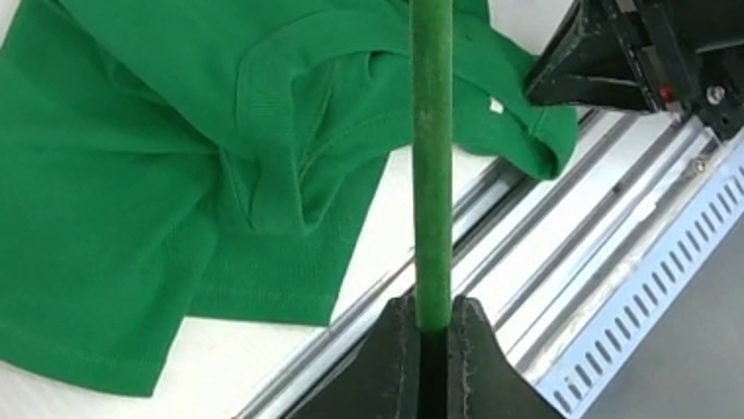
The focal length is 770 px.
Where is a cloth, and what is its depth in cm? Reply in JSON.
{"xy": [186, 120], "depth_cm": 33.8}
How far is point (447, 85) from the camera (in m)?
0.112
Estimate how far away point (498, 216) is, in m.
0.465
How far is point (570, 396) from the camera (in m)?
0.473
